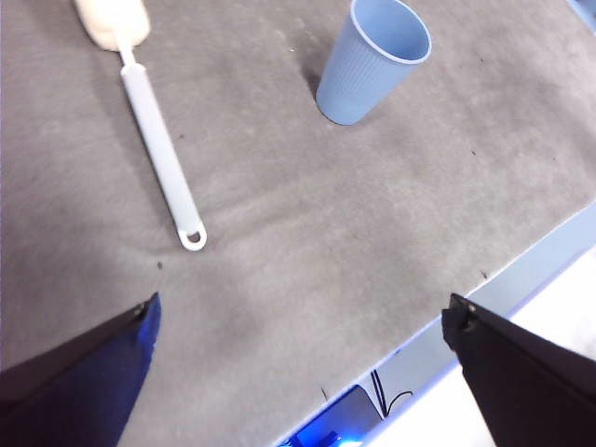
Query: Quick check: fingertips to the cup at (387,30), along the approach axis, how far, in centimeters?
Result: 35.8
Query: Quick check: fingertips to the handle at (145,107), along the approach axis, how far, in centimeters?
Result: 24.9
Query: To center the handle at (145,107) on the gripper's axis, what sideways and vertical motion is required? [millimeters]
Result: left: 132 / up: 39
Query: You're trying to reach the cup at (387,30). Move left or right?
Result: right
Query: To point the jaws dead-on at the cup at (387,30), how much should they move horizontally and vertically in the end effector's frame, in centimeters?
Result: right: 8.4 / up: 10.5
